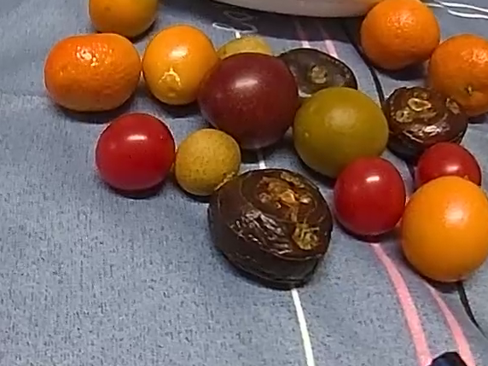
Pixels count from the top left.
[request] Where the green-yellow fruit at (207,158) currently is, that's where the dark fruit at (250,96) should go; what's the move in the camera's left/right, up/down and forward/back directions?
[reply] 1.7 cm left, 2.5 cm down, 0.9 cm back
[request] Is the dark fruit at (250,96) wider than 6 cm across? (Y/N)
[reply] N
